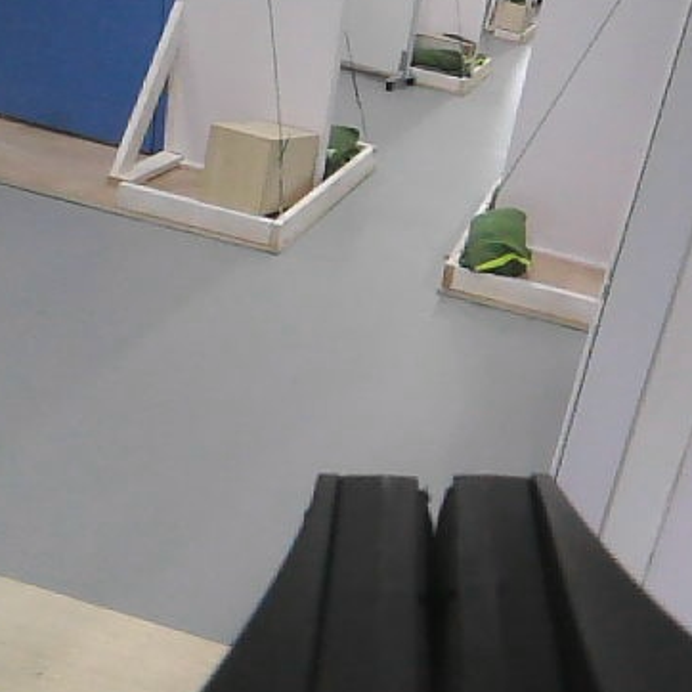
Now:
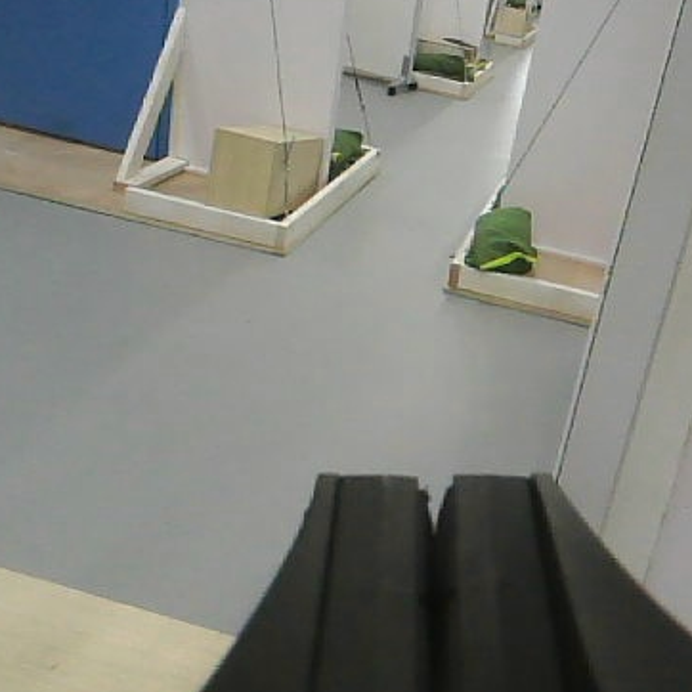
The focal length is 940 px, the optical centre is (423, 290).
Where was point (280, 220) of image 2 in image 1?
[274, 218]
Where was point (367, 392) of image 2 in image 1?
[360, 395]
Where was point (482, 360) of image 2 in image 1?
[476, 362]
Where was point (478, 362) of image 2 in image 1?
[472, 364]
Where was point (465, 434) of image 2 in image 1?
[457, 439]
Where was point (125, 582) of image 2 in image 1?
[113, 586]
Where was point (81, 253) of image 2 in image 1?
[74, 248]
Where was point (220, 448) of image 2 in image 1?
[211, 450]
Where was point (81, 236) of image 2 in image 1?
[74, 231]
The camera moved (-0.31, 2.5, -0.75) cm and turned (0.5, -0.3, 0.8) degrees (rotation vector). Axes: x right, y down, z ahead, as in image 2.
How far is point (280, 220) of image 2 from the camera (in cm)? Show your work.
In image 1: (274, 218)
Lens distortion: small
With the camera's turn undone = (274, 218) rotated by (-0.5, 0.3, -0.8) degrees = (278, 228)
Shift in y = 228 - 220 = 8 px, too small to triangulate
Depth by eye ≈ 300.4 cm
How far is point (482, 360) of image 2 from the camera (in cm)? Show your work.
In image 1: (476, 362)
Lens distortion: small
With the camera's turn undone = (476, 362) rotated by (-0.5, 0.3, -0.8) degrees = (482, 369)
Shift in y = 369 - 360 = 9 px, too small to triangulate
Depth by eye ≈ 245.8 cm
